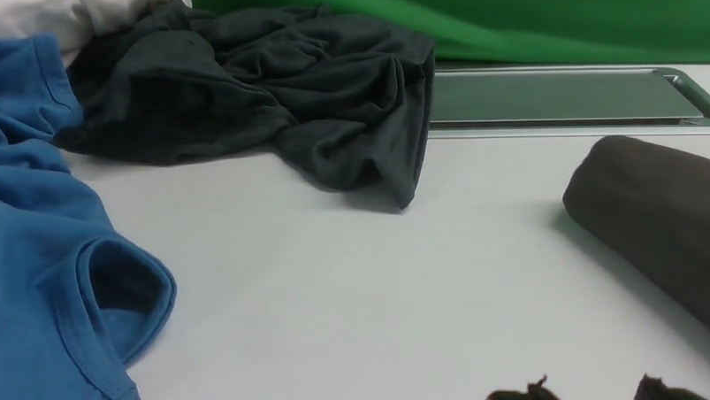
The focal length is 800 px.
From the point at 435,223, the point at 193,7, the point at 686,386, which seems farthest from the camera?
the point at 193,7

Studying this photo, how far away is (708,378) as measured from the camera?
35.9 centimetres

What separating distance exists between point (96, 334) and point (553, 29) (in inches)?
18.05

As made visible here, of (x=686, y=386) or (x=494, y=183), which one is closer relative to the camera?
(x=686, y=386)

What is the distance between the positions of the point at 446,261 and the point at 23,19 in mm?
308

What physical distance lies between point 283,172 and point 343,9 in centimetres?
18.1

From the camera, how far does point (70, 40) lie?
1.745ft

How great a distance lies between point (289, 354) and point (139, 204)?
0.532 feet

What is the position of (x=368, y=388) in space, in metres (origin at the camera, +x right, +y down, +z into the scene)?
(0.006, 0.082, 0.344)

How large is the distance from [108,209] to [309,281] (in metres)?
0.140

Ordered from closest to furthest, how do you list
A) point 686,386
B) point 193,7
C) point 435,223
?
point 686,386 < point 435,223 < point 193,7

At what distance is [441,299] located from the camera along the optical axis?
40.1 cm

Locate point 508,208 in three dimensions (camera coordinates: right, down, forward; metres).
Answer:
(0.090, 0.005, 0.479)

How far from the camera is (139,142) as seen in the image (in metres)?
0.514

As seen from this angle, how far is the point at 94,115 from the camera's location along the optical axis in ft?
1.672

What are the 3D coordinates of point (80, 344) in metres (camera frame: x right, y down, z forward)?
(-0.116, 0.061, 0.328)

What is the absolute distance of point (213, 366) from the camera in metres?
0.352

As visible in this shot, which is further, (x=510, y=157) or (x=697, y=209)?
(x=510, y=157)

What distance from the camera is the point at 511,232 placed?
0.456m

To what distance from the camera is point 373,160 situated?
48.1 centimetres

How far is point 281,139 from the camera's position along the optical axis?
526 millimetres

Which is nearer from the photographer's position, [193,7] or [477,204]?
[477,204]

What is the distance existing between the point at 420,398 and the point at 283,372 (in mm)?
61
